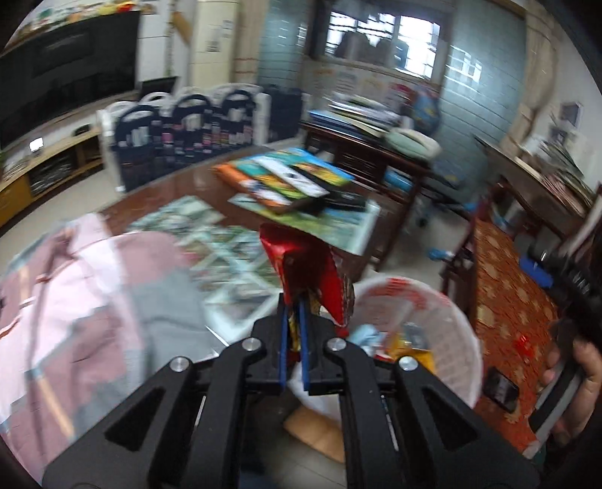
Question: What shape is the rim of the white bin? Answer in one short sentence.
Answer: The rim of the bin is round.

Question: What's the straight distance from the white lined trash bin located at column 444, row 297 over to the dark wooden table located at column 196, row 184? Answer in mm. Just the number.
Answer: 617

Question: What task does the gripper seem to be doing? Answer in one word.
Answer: Cleaning

Question: What's the range from the camera to the spot at pixel column 324, row 45? Answer in mm. Just the number.
Answer: 2593

Question: Is the dark wooden table located at column 196, row 184 nearer to the camera than the red snack wrapper located at column 301, row 265, or the other way round?
Answer: red snack wrapper

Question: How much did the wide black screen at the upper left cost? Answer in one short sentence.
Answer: I can't tell its price from the photo.

